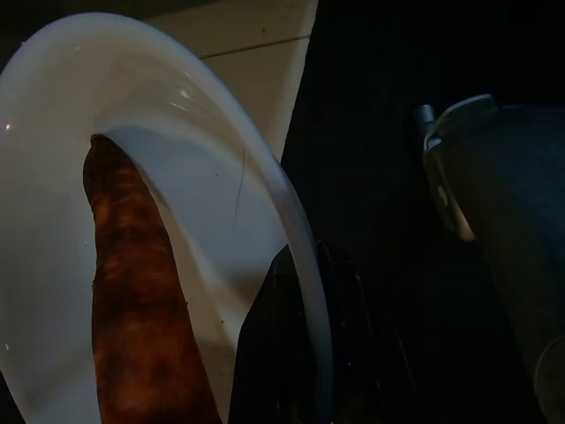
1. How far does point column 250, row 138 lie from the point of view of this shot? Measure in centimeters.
6.9 cm.
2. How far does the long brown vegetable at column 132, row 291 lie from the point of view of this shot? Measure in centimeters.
10.3 cm.
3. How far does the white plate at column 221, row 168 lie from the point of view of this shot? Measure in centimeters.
11.9 cm.
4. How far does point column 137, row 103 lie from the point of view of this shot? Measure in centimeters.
12.2 cm.
